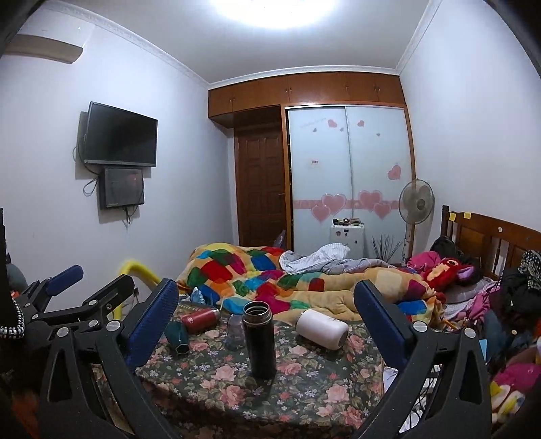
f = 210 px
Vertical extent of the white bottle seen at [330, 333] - 8.4 centimetres.
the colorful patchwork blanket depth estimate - 109.4 centimetres.
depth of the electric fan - 153.0 centimetres.
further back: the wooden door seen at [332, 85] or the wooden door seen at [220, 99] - The wooden door seen at [220, 99].
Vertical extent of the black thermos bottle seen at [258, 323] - 20.3 centimetres.
